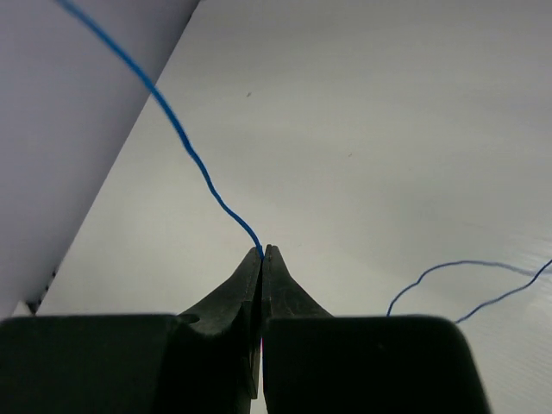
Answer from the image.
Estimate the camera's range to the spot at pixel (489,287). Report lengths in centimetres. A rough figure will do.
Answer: 25 centimetres from the camera.
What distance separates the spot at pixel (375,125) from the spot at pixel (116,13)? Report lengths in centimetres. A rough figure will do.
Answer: ~58 centimetres
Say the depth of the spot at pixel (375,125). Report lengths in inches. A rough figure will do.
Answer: It's roughly 14 inches from the lens.
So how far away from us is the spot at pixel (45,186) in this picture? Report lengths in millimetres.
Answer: 646 millimetres.
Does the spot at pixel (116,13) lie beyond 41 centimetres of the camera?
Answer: yes
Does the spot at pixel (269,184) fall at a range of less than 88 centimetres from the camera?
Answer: yes
